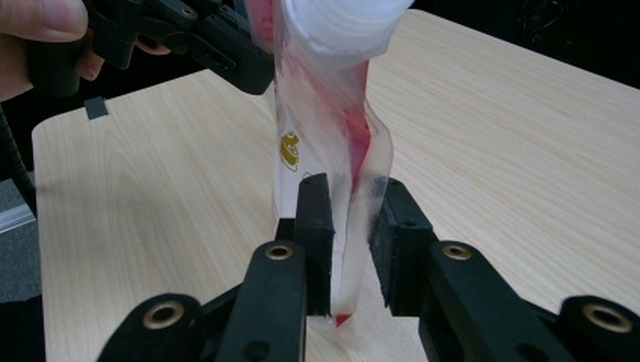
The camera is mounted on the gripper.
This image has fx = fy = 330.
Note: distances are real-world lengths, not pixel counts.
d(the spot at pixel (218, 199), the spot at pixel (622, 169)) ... 0.353 metres.
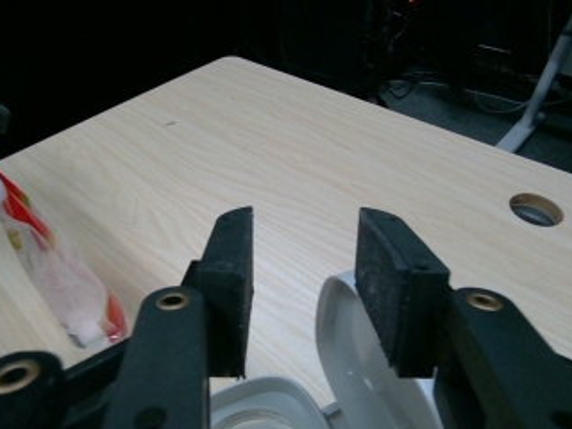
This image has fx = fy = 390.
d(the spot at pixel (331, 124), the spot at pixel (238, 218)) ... 0.451 metres.
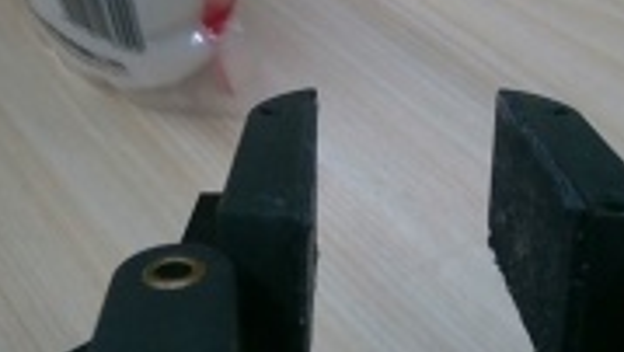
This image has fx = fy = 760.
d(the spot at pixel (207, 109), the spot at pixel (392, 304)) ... 0.079 metres.
